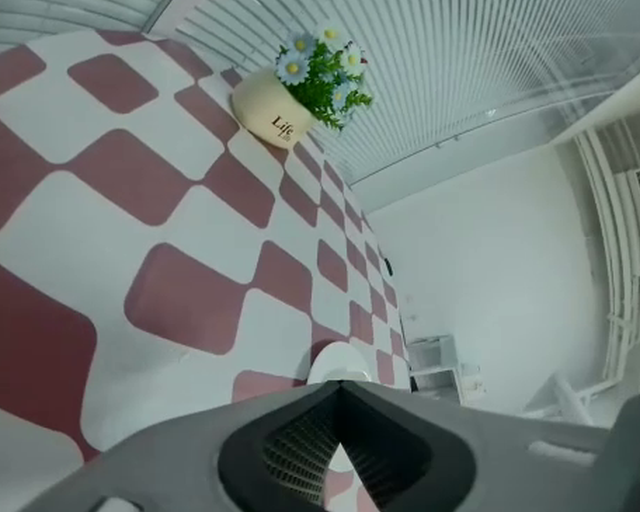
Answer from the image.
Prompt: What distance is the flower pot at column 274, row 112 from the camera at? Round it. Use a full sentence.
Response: Along the camera's viewing axis, the flower pot at column 274, row 112 is 26 centimeters out.

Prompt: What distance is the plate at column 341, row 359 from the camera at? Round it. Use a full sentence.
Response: Along the camera's viewing axis, the plate at column 341, row 359 is 24 centimeters out.

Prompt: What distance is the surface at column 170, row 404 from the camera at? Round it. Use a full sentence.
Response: Along the camera's viewing axis, the surface at column 170, row 404 is 10 centimeters out.

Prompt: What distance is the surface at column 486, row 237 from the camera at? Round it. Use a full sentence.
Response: Along the camera's viewing axis, the surface at column 486, row 237 is 191 centimeters out.

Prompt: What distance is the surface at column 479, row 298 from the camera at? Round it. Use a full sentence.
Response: Along the camera's viewing axis, the surface at column 479, row 298 is 201 centimeters out.

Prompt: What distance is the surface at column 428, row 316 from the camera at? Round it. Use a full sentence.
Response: Along the camera's viewing axis, the surface at column 428, row 316 is 231 centimeters out.

